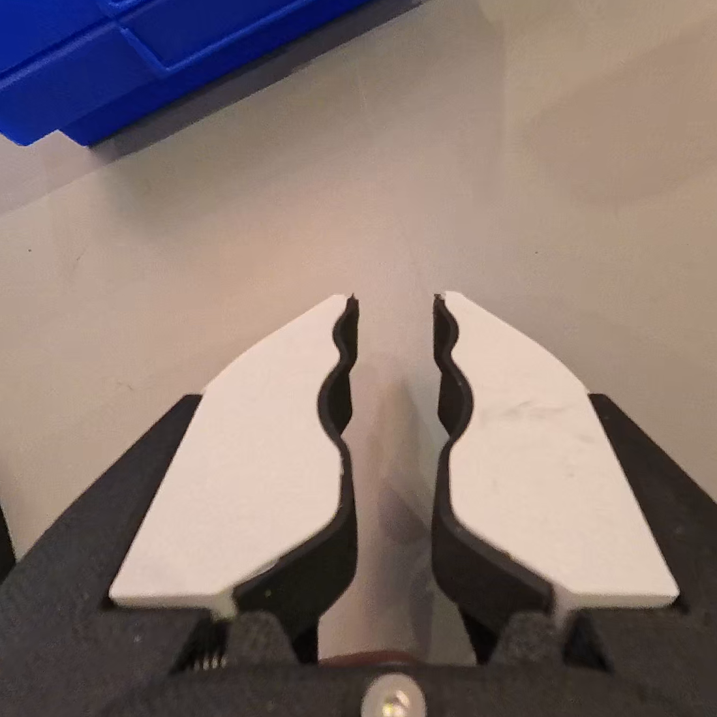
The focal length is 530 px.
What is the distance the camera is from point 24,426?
20.7 centimetres

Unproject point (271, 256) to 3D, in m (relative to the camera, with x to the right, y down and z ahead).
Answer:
(-0.031, -0.038, 0.196)

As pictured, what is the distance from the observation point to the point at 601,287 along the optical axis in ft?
0.511

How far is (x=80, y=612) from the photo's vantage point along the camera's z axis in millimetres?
64

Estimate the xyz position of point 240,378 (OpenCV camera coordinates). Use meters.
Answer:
(-0.021, 0.003, 0.099)

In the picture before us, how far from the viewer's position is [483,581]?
69mm

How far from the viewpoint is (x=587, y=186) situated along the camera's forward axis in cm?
16.6

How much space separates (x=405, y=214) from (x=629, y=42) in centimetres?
10.1

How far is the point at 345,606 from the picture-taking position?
0.153 m

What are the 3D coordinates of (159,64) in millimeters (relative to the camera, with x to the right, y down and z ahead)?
(-71, -108, 195)

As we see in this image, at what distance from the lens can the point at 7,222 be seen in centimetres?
24.3

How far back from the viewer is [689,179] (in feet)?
0.513

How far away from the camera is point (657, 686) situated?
53 millimetres
